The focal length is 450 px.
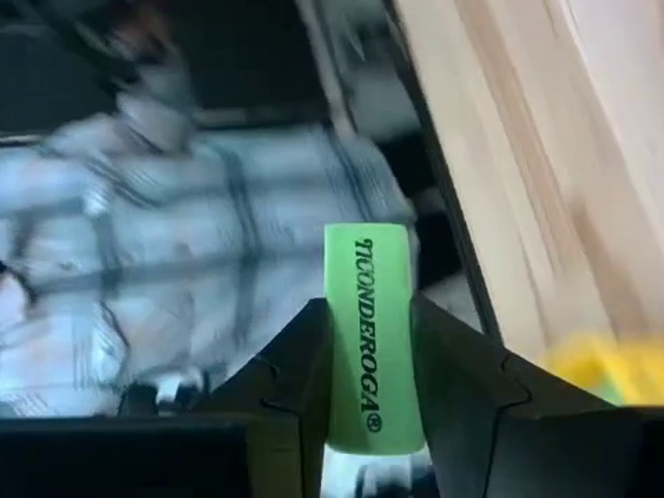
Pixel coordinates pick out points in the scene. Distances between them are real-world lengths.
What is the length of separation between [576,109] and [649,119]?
4.4cm

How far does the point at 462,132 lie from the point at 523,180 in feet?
0.242

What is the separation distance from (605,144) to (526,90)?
6.7 centimetres

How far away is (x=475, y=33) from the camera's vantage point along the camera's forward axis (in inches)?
12.52

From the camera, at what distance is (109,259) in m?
0.648

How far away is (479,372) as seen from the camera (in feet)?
0.226

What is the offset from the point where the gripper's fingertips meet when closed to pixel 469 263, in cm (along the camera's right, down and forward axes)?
(10.1, -0.6, 25.5)

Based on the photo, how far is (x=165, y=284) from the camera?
25.85 inches

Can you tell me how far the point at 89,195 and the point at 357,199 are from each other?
407mm

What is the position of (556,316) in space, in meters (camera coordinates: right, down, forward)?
(0.145, 0.043, 0.289)

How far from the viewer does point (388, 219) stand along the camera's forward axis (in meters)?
0.716

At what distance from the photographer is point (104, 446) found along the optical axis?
0.110 feet

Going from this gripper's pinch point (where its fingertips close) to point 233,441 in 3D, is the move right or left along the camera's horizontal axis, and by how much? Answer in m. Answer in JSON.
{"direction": "left", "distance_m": 0.018}

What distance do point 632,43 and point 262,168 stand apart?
0.580 metres

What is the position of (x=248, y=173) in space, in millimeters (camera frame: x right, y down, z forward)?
(-135, -122, 727)

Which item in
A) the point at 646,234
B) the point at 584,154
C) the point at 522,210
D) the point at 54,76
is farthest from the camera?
the point at 54,76

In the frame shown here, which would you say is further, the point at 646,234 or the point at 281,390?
the point at 646,234

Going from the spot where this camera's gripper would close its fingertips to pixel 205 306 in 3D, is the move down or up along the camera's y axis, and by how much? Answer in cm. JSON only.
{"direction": "down", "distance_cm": 6.7}

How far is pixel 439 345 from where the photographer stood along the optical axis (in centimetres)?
8.2

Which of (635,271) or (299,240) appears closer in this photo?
(635,271)

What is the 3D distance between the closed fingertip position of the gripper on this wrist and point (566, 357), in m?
0.159

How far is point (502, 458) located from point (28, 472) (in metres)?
0.055

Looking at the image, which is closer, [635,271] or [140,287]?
[635,271]

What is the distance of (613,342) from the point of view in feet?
0.829

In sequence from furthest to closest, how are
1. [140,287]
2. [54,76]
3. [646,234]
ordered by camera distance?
[54,76] → [140,287] → [646,234]

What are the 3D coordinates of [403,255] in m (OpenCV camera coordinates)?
(0.017, 0.001, 0.107)

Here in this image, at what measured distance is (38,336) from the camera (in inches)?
23.62
